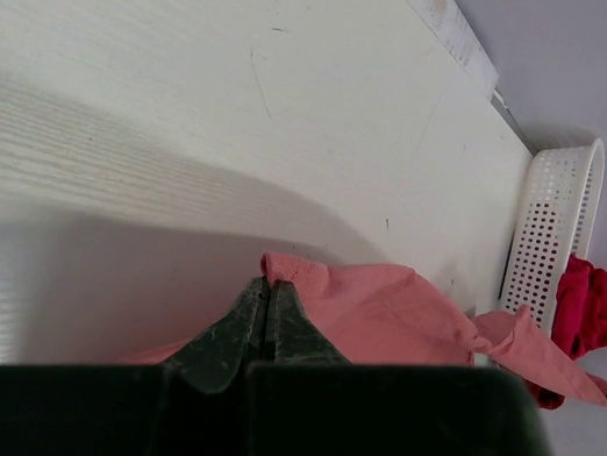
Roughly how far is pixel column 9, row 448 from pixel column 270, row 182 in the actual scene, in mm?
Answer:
245
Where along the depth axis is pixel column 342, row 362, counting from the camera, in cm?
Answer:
8.1
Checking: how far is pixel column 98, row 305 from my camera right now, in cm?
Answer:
19.6
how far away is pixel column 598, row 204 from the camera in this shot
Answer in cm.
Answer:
86.8
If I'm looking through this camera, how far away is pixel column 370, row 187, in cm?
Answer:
36.5
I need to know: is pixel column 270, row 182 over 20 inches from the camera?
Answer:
no
